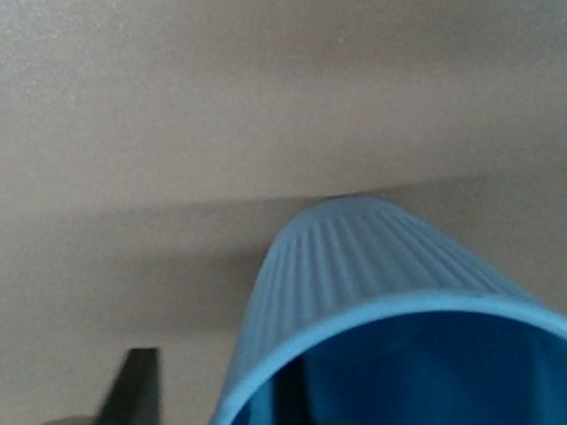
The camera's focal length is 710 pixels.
Query: What's the depth to the surface at x=24, y=29 (metres)?
Result: 0.189
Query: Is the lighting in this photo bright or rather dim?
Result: Rather dim, with soft shadows
Query: Is the distance from the camera to the surface at x=384, y=387 smaller than the distance from the camera to the surface at x=446, y=253? (yes/no)
Result: No.
Query: Pick the farther one: the cup near x=397, y=275 or the surface at x=33, y=37.
Result: surface at x=33, y=37
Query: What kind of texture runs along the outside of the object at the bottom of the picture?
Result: Straight raised ridges
Query: What distance is the surface at x=369, y=51 from the camera at (metres)?
Result: 0.195
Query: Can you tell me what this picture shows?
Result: A close-up of a blue ribbed plastic cup against a plain greyish-beige surface, with a dark blurry shape near the lower left.
